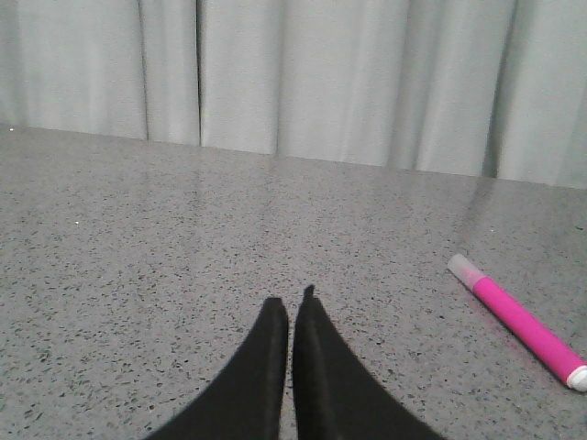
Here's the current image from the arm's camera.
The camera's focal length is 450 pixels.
[INFO] the surface at (375, 288) to the surface at (540, 164) straight line: 0.431 meters
[INFO] the surface at (259, 255) to the surface at (33, 90) straight line: 0.440 meters
[INFO] the surface at (281, 210) to the surface at (484, 385) straight line: 0.248 meters
